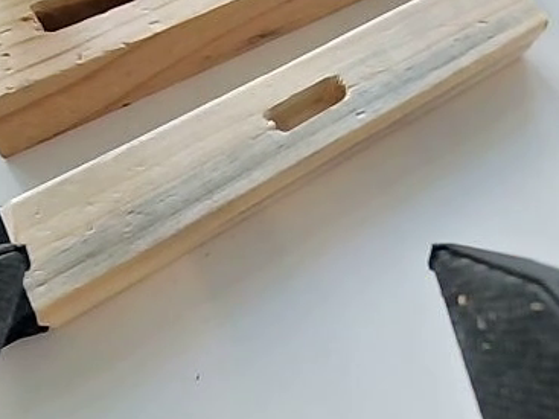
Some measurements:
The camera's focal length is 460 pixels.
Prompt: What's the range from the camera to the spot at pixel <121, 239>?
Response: 12 centimetres

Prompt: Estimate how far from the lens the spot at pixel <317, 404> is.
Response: 13 centimetres

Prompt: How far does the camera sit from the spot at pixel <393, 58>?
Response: 16 centimetres

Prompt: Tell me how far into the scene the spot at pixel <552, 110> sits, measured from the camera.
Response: 18 centimetres

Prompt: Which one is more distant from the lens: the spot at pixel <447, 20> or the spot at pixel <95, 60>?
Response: the spot at pixel <447, 20>

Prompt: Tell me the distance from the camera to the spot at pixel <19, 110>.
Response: 14 centimetres

